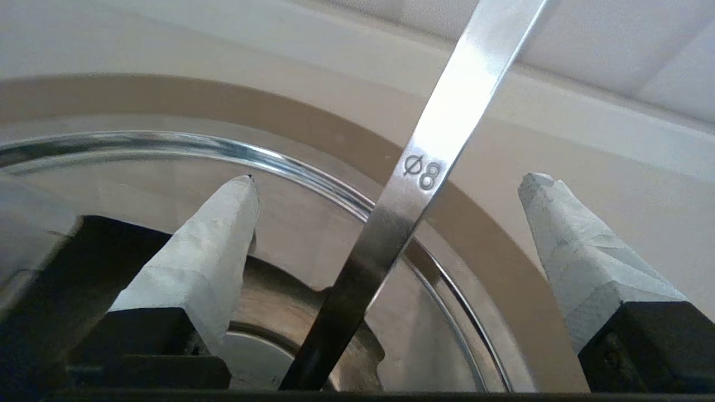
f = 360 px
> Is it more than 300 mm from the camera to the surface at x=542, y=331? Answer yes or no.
no
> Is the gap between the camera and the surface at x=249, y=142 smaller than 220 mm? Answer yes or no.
yes
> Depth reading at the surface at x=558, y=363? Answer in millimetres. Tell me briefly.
Roughly 151 mm.
